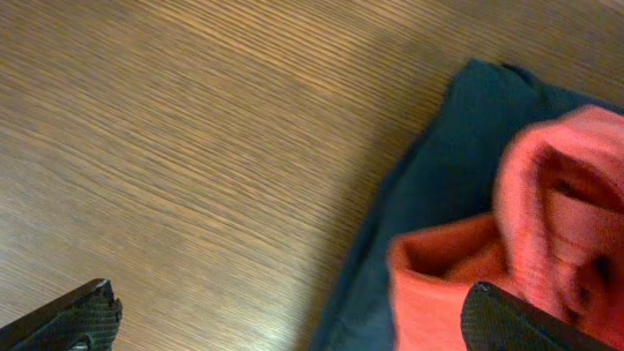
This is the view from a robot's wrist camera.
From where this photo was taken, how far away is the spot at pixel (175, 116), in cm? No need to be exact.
The image puts the spot at pixel (175, 116) at a depth of 20 centimetres.

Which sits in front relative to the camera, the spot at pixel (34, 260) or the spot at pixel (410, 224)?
Between the spot at pixel (34, 260) and the spot at pixel (410, 224), the one more in the foreground is the spot at pixel (410, 224).

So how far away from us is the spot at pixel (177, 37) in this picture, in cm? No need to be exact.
The distance between the camera and the spot at pixel (177, 37) comes out to 20 centimetres.

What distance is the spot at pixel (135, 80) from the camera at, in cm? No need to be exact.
The spot at pixel (135, 80) is at a depth of 20 centimetres.

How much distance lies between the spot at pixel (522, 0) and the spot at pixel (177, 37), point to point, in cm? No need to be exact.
A string stretched from the spot at pixel (522, 0) to the spot at pixel (177, 37) would measure 19 centimetres.

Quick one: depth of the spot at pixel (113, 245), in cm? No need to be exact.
Relative to the camera, the spot at pixel (113, 245) sits at a depth of 21 centimetres.

